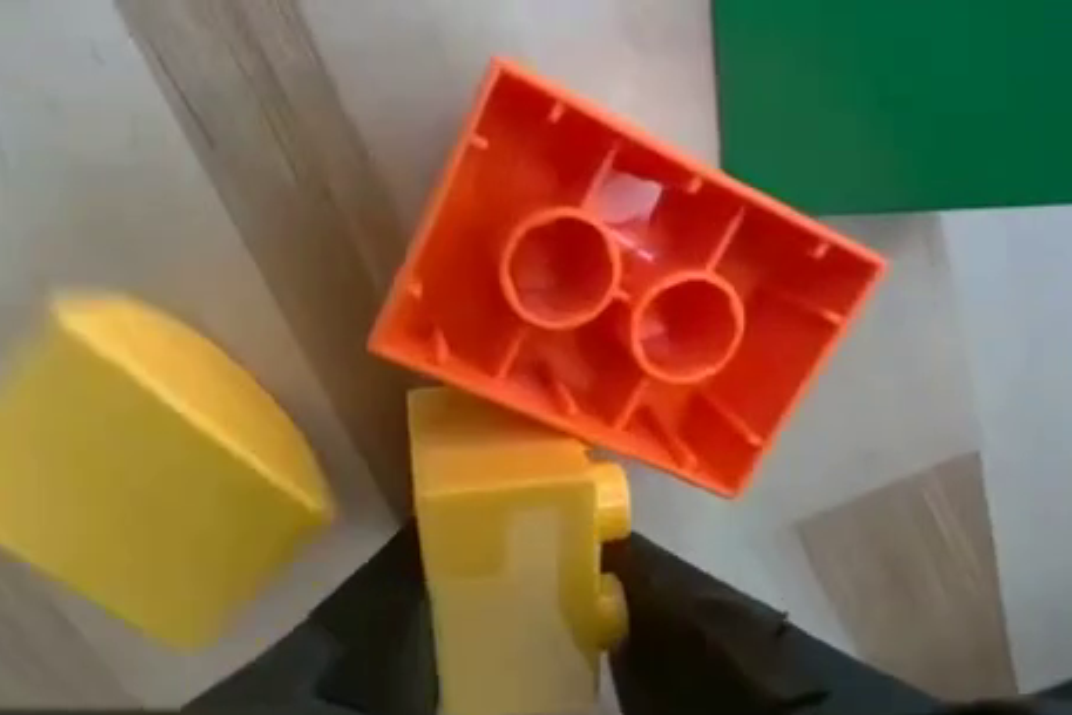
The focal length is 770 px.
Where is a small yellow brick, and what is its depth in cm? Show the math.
Pixel: (500, 559)
Edge pixels: (423, 559), (601, 548)
Size in the image = sqrt((601 - 423)**2 + (559 - 548)**2) = 178 px
Actual size ~ 2.0 cm
Depth = focal length * actual size / size in the image = 770 * 2.0 / 178 = 8.7 cm
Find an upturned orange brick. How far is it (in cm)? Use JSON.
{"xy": [625, 280], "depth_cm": 8.6}
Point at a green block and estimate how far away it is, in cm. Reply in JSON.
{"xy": [925, 94], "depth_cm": 8.4}
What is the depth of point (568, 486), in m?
0.084
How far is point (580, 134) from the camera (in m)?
0.079
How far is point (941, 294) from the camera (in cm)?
10.8
